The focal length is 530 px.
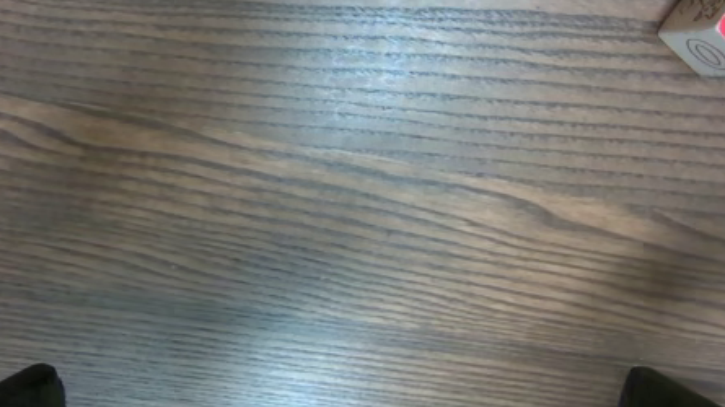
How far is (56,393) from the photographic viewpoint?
0.085 meters

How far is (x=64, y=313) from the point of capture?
20.8 cm

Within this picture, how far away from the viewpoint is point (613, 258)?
246 millimetres

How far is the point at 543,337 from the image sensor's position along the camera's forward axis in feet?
0.820

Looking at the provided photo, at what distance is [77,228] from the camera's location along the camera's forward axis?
201 millimetres

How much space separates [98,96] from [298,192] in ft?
0.275

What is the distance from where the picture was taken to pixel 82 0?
184 mm

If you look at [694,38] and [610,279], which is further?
[610,279]

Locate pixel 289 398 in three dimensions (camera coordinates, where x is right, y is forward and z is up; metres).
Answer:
(-0.033, 0.235, -0.087)

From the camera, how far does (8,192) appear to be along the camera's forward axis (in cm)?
19.4

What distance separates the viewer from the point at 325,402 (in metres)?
0.239

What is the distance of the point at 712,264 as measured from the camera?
25.6 cm

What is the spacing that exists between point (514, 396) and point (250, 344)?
0.421ft

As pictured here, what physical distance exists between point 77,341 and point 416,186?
15.5cm

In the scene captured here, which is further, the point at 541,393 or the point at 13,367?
the point at 541,393

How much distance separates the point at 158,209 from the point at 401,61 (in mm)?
112

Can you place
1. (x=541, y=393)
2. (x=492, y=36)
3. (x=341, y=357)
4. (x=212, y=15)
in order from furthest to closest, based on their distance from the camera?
(x=541, y=393) → (x=341, y=357) → (x=492, y=36) → (x=212, y=15)

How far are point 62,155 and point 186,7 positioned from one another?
0.240ft

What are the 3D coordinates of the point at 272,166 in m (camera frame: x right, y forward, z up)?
(-0.036, 0.210, 0.015)

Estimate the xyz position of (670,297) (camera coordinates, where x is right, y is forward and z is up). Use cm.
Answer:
(14.5, 25.6, -4.4)

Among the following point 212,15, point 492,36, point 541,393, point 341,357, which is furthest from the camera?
point 541,393

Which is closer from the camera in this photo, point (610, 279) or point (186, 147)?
point (186, 147)

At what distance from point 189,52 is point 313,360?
0.138 metres
